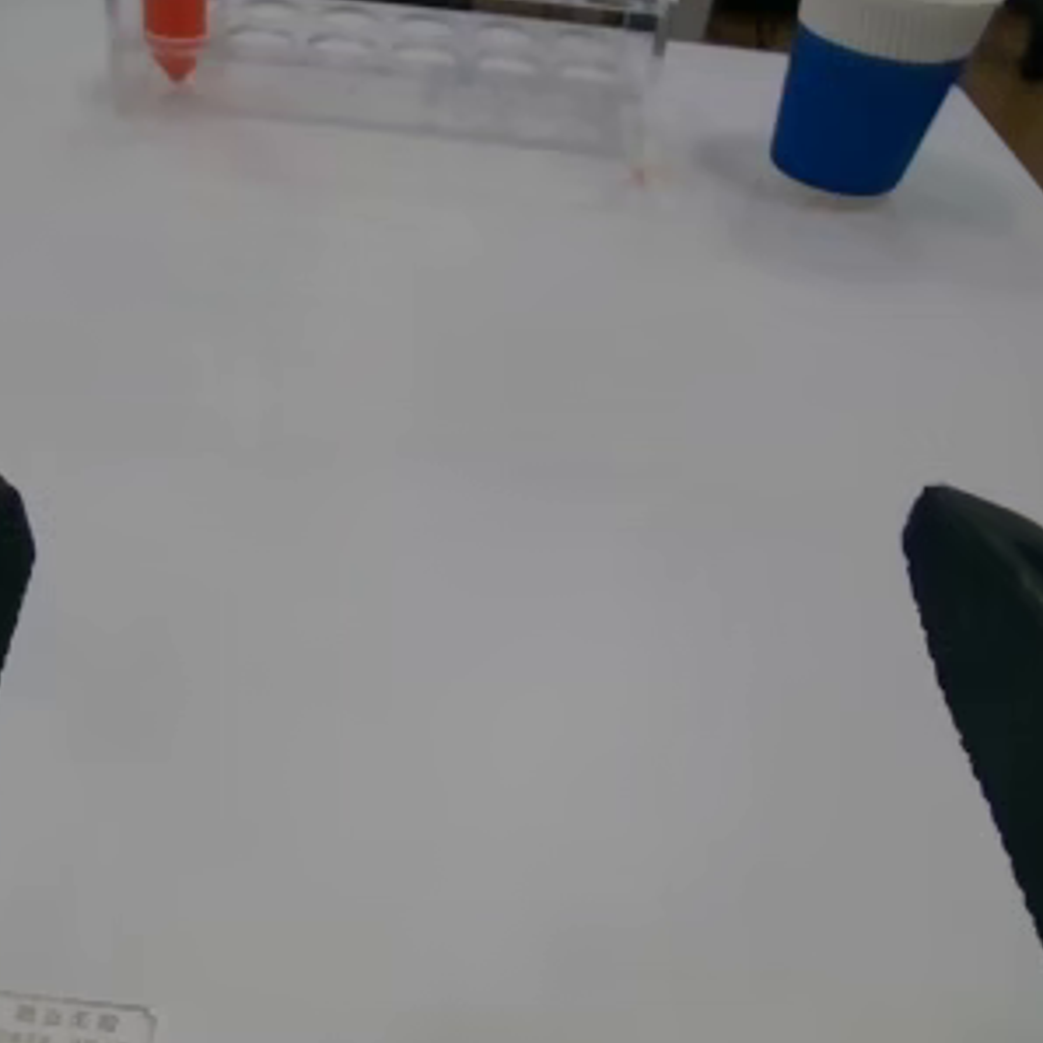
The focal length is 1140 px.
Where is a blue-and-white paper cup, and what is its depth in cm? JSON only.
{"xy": [894, 26], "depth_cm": 43.7}
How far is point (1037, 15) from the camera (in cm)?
259.6
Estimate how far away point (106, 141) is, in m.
0.49
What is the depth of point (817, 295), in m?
0.44
